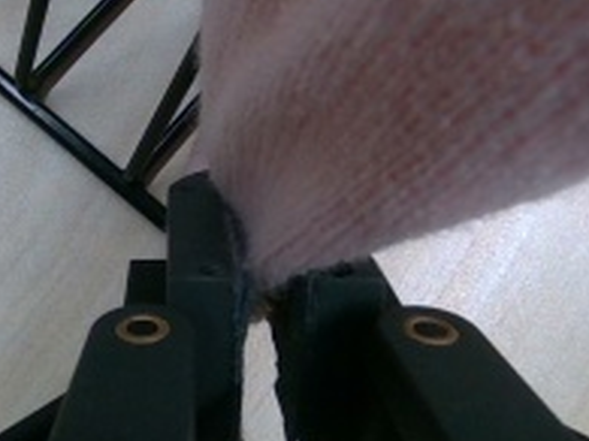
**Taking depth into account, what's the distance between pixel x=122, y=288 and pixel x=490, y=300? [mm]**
83 mm

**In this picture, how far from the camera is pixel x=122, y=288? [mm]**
141 mm

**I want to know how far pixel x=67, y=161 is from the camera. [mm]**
141 mm

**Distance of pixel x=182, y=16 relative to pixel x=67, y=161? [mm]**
44 mm

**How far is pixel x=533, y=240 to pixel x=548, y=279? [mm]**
9 mm

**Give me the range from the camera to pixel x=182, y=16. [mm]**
151 mm

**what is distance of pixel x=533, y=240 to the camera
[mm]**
163 mm

